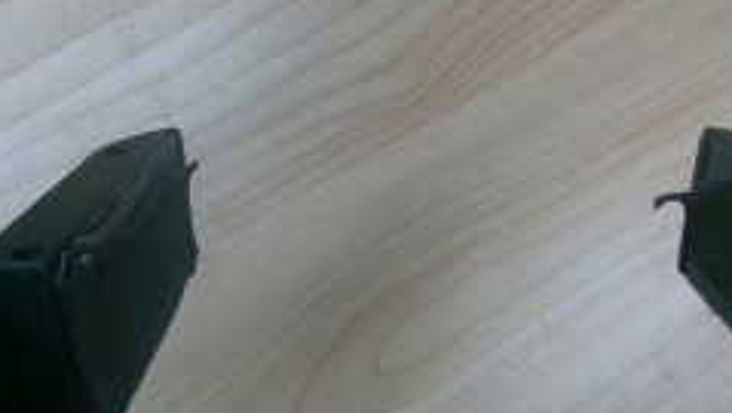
The spot at (65, 10) — depth?
=> It's roughly 6.8 in from the lens.
For this image, determine the depth of the spot at (497, 270).
=> Roughly 6.6 in from the viewpoint.
I'd like the distance from the camera to the spot at (718, 286).
=> It's 3.7 in away.
The spot at (212, 139): less than 3 in from camera? Answer yes or no.
=> no
The spot at (718, 286) is how far from the spot at (212, 139)?
=> Close to 4.7 in.
Based on this photo, what's the distance between the spot at (497, 270) and the spot at (476, 130)?
=> Looks like 1.5 in.
How far is the spot at (451, 377) away from the spot at (65, 10)?
=> Somewhere around 5.3 in.
